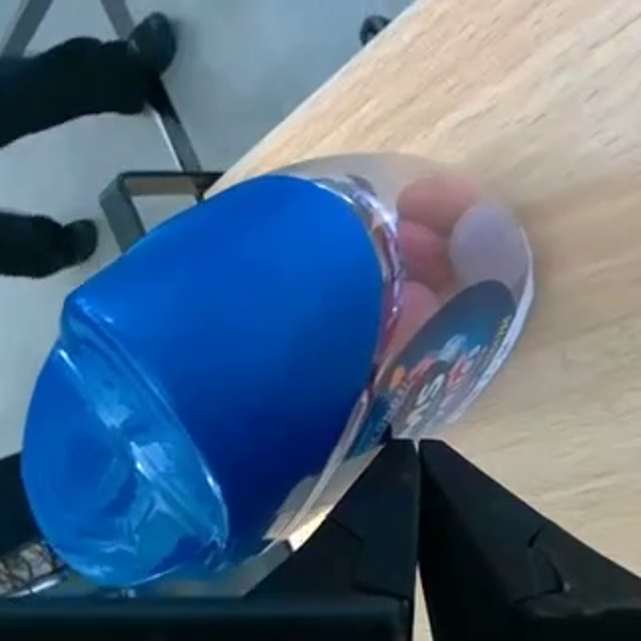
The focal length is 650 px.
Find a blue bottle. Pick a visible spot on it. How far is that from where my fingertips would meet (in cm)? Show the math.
Where the fingertips would meet: pixel (415, 476), depth: about 11.0 cm
Blue bottle: pixel (215, 391), depth: about 7.9 cm
Ahead = object depth - fingertip depth = 7.9 - 11.0 = -3.1 cm
Right of the fingertips: about -2.7 cm
Down from the fingertips: about -1.6 cm
Distance = sqrt(ahead^2 + right^2 + down^2) = sqrt((-3.1)^2 + (-2.7)^2 + (-1.6)^2) = 4.4 cm
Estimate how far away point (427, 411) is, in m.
0.114
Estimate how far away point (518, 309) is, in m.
0.128
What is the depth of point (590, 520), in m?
0.142
